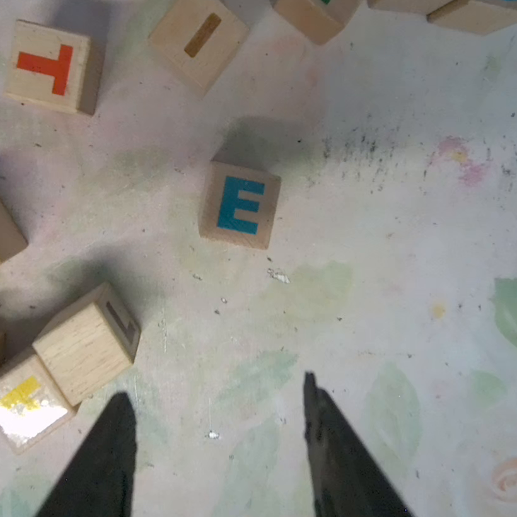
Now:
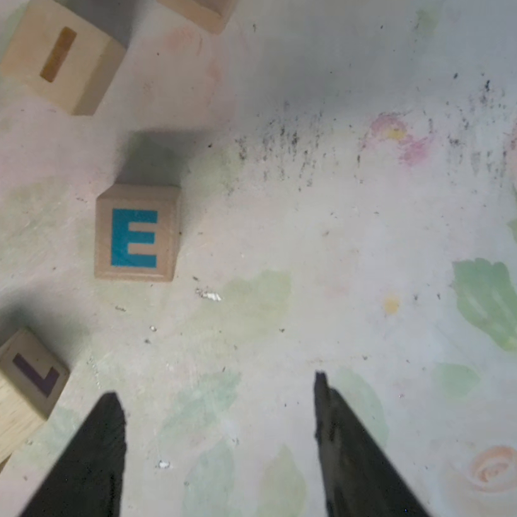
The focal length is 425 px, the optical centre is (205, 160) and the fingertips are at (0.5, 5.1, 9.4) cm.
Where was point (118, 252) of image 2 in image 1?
[225, 215]
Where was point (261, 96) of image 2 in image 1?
[350, 105]
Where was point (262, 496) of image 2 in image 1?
[299, 479]
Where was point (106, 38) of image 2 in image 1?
[244, 29]
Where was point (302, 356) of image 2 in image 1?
[354, 346]
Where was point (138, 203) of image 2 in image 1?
[249, 174]
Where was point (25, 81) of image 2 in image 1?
[160, 54]
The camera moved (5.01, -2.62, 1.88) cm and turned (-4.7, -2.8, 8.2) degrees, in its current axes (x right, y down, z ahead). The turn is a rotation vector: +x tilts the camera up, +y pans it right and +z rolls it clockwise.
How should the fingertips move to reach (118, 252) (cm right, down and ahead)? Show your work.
Same point in image 1: (225, 215)
Lens distortion: small
Without the rotation = (225, 215) rotated by (4.7, 2.8, -8.2) degrees = (251, 175)
Shift in x = 251 - 118 = 133 px
Pixels from centre = 251 - 205 = 46 px
Depth = (focal length * move right - pixels from centre * move ahead) / shift = (425 * 5.01 - 46 * 1.88) / 133 = (2129.25 - 86.48) / 133 = 2042.77 / 133 = 15.4 cm
Right of the camera: about -3.1 cm
Down from the camera: about 3.1 cm
Offset = (right, down, depth) - fingertips = (-3.1, 3.1, 15.4) - (0.5, 5.1, 9.4) = (-3.6, -2.0, 6.0) cm
Is that point where the fingertips would close? no
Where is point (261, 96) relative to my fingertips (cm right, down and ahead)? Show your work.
Same point in image 1: (350, 105)
Lens distortion: small
Without the rotation = (350, 105) rotated by (4.7, 2.8, -8.2) degrees = (364, 45)
Shift in x = 364 - 261 = 103 px
Pixels from centre = 364 - 205 = 159 px
Depth = (focal length * move right - pixels from centre * move ahead) / shift = (425 * 5.01 - 159 * 1.88) / 103 = (2129.25 - 298.92) / 103 = 1830.33 / 103 = 17.8 cm
Right of the camera: about 2.4 cm
Down from the camera: about -2.5 cm
Offset = (right, down, depth) - fingertips = (2.4, -2.5, 17.8) - (0.5, 5.1, 9.4) = (1.9, -7.6, 8.4) cm
Is that point where the fingertips would close? no
